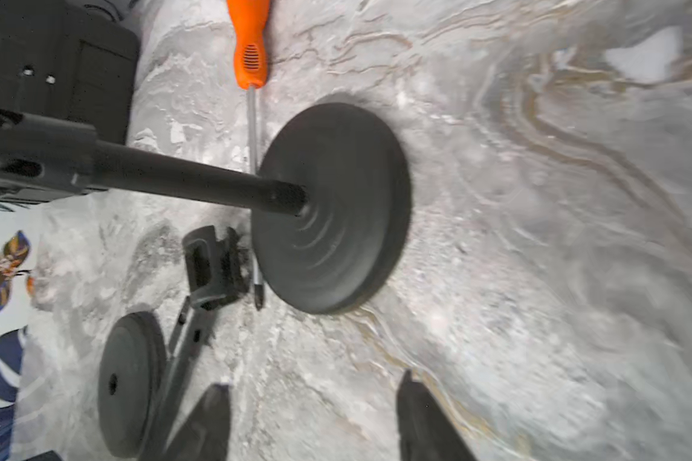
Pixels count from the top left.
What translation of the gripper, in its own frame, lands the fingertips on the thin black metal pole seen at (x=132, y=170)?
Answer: 7.3cm left; 2.0cm up; 7.8cm forward.
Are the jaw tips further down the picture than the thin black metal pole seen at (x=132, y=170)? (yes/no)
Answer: Yes.
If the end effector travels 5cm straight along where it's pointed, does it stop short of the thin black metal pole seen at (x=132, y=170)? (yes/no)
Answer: Yes.
